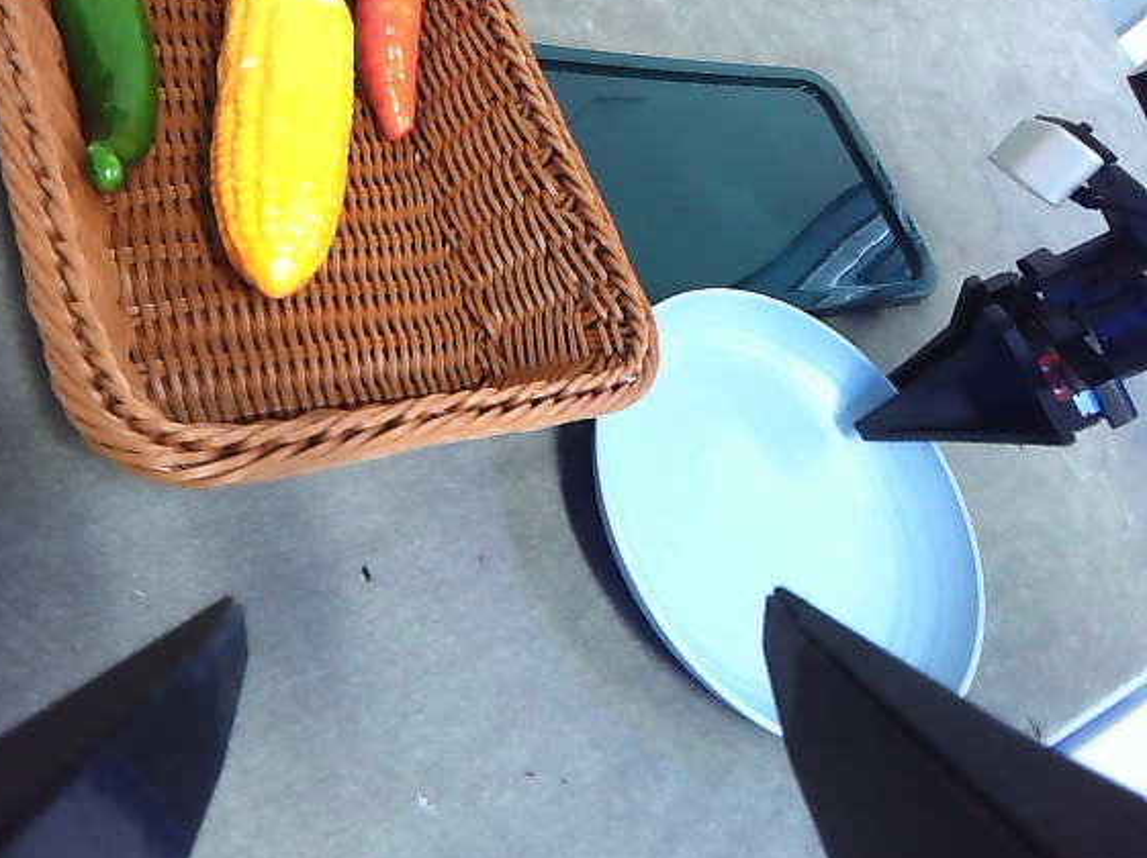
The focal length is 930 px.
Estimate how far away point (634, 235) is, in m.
0.448
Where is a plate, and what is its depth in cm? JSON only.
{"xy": [759, 497], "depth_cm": 41.0}
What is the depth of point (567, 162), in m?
0.352
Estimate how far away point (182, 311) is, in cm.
31.1
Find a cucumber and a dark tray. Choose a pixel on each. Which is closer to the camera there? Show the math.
Cucumber: at (101, 31), depth: about 31.4 cm
Dark tray: at (718, 172), depth: about 50.4 cm
Depths: 31.4 < 50.4
Answer: cucumber
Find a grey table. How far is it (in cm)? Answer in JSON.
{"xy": [86, 581], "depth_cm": 27.1}
